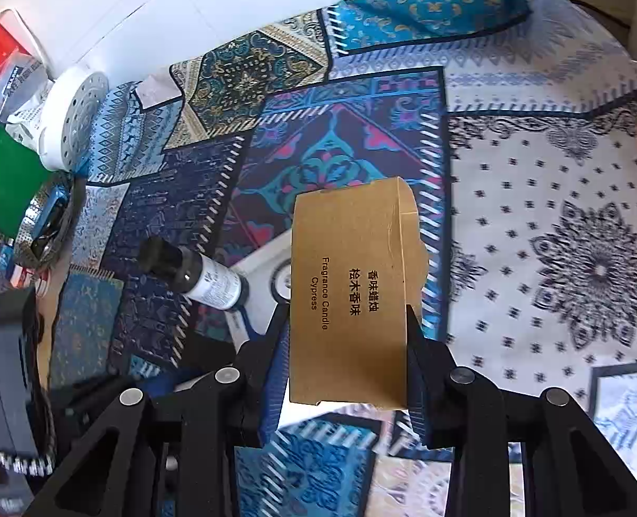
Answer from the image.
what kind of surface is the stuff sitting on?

a patchwork-patterned cloth

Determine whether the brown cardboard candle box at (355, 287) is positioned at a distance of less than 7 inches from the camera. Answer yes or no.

yes

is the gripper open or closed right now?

partly open, jaws around a box

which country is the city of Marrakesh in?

Morocco

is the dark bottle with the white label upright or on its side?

It's lying on its side.

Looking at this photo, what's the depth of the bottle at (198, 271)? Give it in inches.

~6.6 inches

